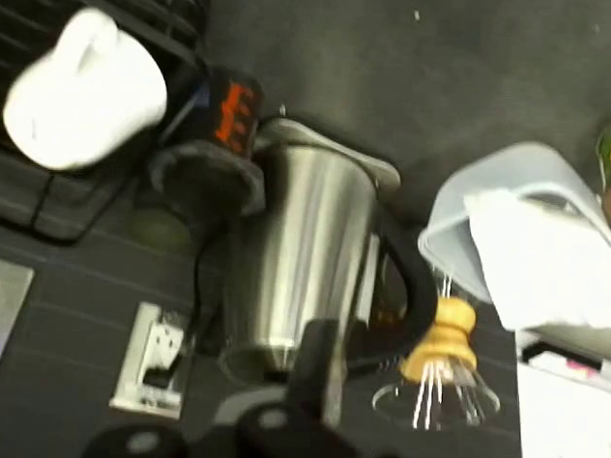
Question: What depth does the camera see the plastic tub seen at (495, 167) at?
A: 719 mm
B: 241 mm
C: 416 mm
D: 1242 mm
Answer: A

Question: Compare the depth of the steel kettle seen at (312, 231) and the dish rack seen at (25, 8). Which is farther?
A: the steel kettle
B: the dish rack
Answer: A

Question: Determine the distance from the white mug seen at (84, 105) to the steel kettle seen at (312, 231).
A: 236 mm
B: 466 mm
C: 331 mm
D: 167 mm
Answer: A

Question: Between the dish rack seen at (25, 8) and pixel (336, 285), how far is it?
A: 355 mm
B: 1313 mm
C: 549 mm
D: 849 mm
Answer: A

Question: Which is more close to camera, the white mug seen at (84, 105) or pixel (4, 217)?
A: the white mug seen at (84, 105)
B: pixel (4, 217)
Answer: A

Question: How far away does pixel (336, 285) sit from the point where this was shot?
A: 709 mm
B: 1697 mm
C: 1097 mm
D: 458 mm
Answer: A

